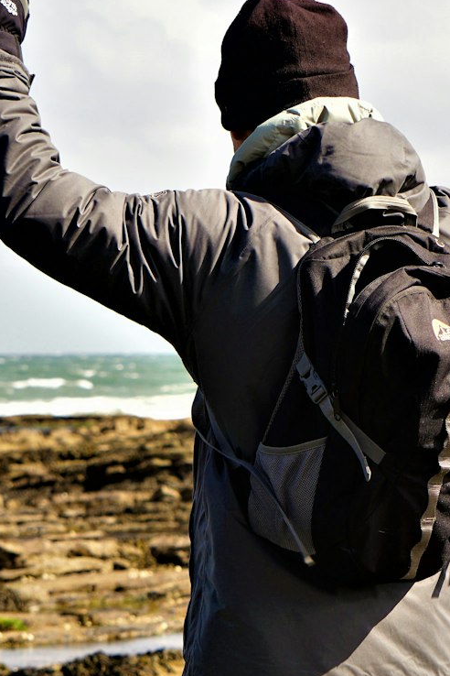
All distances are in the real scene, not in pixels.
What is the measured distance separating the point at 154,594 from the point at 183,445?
17422mm

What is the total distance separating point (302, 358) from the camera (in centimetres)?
261

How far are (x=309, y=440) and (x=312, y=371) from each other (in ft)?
0.40

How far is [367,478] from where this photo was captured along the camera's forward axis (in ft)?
8.25

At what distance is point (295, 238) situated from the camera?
8.98 feet

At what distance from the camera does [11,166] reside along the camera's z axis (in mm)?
2687

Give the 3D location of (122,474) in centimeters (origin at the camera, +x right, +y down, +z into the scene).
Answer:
(-211, 280, 2963)

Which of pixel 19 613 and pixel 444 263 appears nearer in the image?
pixel 444 263

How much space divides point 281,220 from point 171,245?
8.7 inches

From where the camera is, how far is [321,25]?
9.64ft

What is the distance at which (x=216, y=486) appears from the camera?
2.75m

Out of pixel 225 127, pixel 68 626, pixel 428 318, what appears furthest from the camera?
pixel 68 626

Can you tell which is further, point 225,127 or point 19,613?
point 19,613

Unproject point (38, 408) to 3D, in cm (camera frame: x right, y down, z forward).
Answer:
(-857, 326, 6680)

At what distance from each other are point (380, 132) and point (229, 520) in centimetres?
78

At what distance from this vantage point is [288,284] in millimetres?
2686

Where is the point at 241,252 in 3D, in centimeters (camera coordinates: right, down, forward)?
(3, -16, 272)

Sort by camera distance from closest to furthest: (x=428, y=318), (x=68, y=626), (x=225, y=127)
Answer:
1. (x=428, y=318)
2. (x=225, y=127)
3. (x=68, y=626)

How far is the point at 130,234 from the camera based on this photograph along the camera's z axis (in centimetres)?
266

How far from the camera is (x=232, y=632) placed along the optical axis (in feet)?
8.68

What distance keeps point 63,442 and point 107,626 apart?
80.4ft

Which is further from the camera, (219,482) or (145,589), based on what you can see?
(145,589)

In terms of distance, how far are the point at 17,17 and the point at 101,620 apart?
38.8 ft
